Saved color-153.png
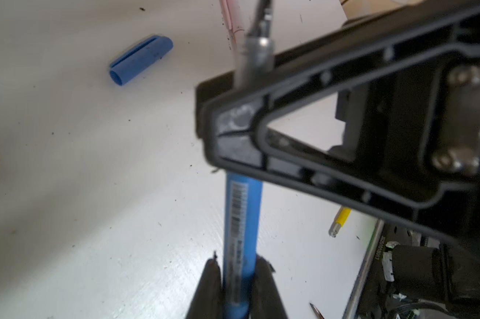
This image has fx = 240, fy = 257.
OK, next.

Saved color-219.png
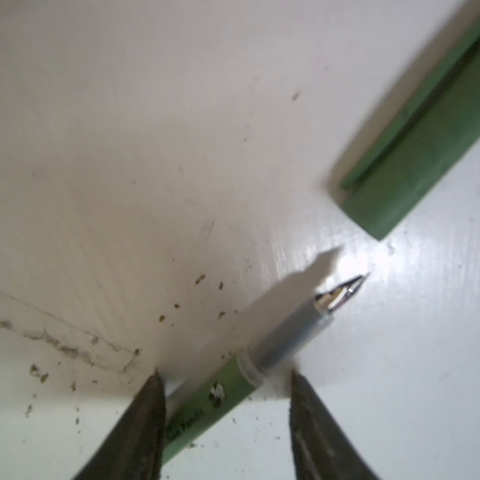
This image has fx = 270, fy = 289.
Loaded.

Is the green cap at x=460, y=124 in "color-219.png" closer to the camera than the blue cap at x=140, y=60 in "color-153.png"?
Yes

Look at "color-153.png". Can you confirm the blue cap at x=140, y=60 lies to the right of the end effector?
No

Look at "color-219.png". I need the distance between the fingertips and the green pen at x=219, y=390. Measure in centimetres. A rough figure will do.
1 cm

